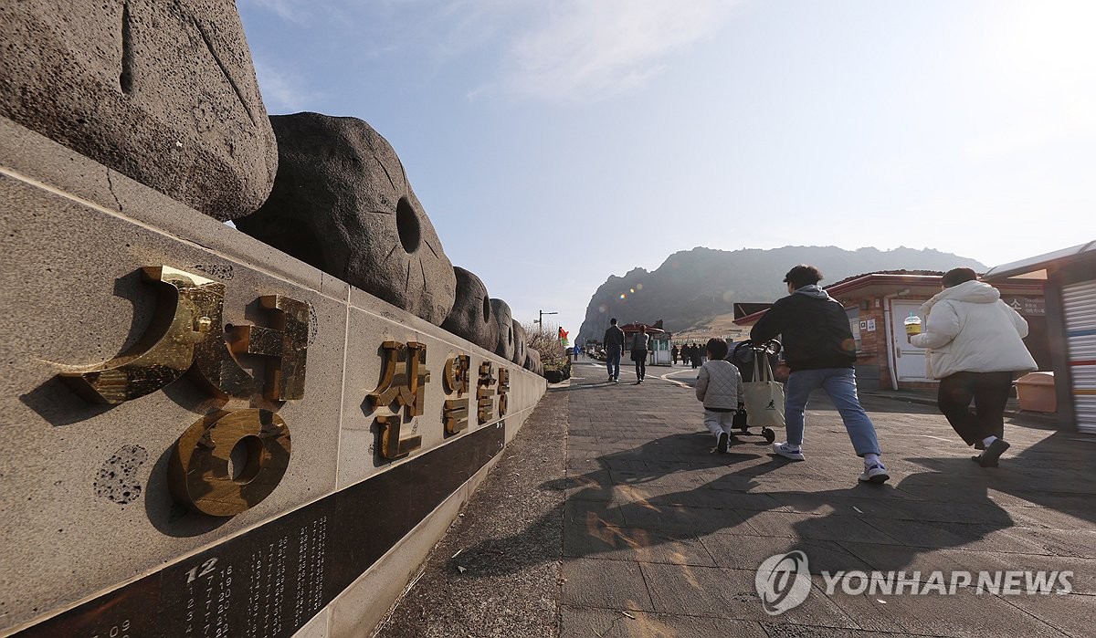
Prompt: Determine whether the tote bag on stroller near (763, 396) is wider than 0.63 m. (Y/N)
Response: N

